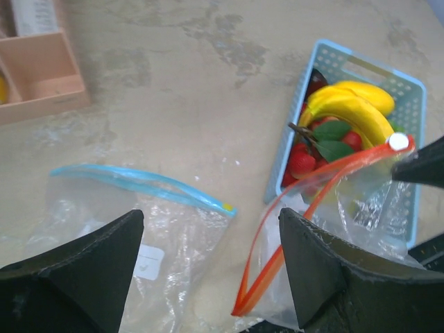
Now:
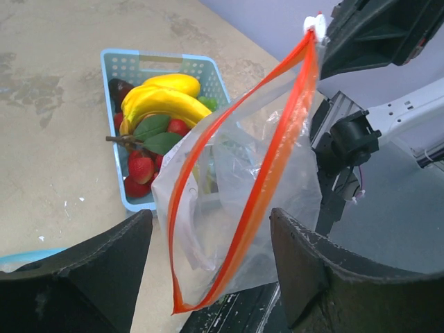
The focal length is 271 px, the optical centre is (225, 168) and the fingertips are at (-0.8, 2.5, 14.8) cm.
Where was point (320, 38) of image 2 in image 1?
out of view
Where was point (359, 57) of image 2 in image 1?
out of view
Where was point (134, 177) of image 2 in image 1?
[292, 168]
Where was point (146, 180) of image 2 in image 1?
[301, 176]
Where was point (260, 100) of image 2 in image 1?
out of view
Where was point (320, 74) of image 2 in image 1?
out of view
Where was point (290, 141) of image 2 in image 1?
out of view
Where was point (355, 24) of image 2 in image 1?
out of view
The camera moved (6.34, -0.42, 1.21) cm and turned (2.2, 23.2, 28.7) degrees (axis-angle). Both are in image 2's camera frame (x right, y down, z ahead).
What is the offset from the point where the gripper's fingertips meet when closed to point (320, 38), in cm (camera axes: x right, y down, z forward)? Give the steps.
Same point in image 1: out of view, so can't triangulate
Depth by eye ≈ 16.0 cm
Right of the camera ≈ 5.7 cm
Down from the camera ≈ -7.8 cm
Offset = (right, down, depth) − fingertips = (5.7, -7.8, 16.0) − (-0.8, 2.5, 14.8) = (6.5, -10.3, 1.2) cm
Between the fingers? no
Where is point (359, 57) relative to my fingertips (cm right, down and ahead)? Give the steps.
Same point in image 1: out of view, so can't triangulate
Depth by eye ≈ 20.1 cm
Right of the camera ≈ 10.1 cm
Down from the camera ≈ -8.4 cm
Offset = (right, down, depth) − fingertips = (10.1, -8.4, 20.1) − (-0.8, 2.5, 14.8) = (10.9, -10.9, 5.3) cm
Between the fingers? no
